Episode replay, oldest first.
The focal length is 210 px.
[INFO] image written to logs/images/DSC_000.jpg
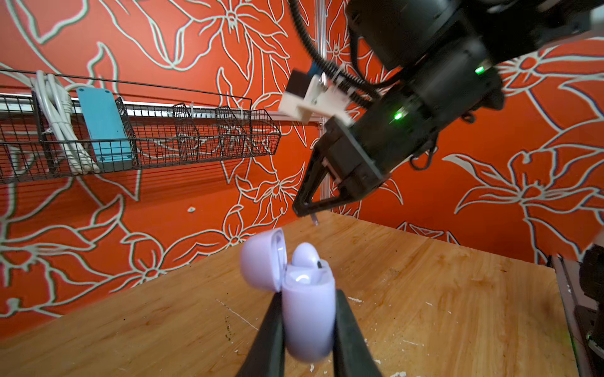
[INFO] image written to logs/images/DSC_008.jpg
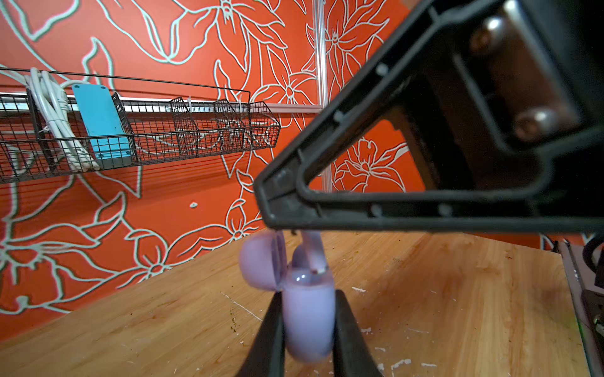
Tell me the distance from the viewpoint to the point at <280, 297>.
8.3 cm
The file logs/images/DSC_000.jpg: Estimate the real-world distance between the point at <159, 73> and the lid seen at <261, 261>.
62.4 cm
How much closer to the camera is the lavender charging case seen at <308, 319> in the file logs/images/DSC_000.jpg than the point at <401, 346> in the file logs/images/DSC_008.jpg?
24.1 cm
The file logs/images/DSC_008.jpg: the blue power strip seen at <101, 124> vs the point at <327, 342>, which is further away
the blue power strip seen at <101, 124>
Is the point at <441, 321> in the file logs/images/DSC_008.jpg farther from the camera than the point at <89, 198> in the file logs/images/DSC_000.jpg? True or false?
false
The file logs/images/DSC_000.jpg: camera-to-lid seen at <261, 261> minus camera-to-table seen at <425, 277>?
-40.0 cm
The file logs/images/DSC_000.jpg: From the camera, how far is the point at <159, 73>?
52.2 cm
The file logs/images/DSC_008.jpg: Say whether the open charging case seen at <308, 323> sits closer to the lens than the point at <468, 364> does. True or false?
true
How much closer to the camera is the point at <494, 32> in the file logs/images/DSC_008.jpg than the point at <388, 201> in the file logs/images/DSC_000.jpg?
77.9 cm
